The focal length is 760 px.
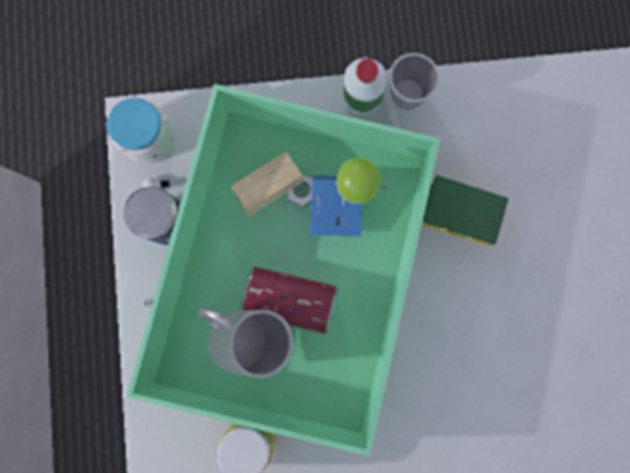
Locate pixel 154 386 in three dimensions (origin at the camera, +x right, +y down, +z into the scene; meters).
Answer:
(-0.211, 0.196, 1.039)

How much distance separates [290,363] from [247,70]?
89.0cm

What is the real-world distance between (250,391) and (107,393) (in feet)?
2.400

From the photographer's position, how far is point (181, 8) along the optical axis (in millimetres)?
1761

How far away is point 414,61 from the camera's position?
1.032 m

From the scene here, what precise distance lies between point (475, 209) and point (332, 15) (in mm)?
881

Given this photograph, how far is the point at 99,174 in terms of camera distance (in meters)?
1.729

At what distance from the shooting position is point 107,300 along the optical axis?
1704mm

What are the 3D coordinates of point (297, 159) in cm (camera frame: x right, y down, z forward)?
(-2.5, -11.0, 108.5)

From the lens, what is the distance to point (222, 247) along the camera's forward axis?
3.530ft

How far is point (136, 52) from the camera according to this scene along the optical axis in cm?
175.3

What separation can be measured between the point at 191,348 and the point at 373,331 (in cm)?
25.0

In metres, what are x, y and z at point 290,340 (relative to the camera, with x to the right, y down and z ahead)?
(-0.030, 0.124, 0.940)

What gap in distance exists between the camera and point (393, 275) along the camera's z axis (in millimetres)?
1069

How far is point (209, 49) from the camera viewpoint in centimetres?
175.1

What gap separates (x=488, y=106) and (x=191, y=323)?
52.3 centimetres

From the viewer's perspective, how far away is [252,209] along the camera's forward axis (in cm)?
102.9

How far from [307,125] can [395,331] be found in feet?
1.018
